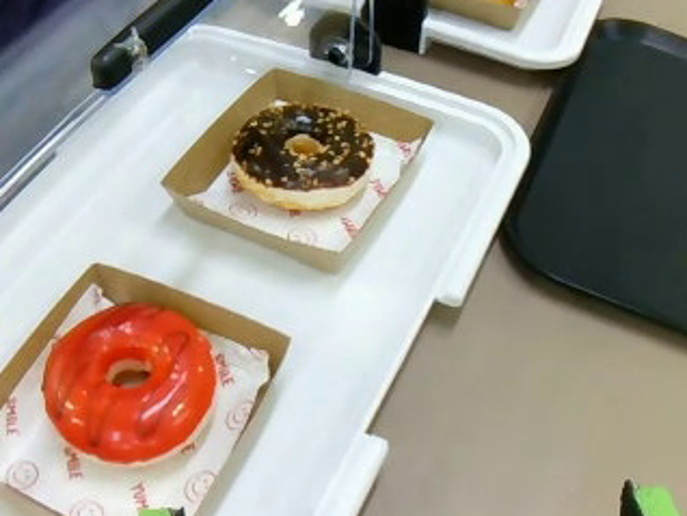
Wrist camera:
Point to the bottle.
This photo doesn't show any bottle.
Is the red donut more distant from the camera than 30cm? True or false?
True
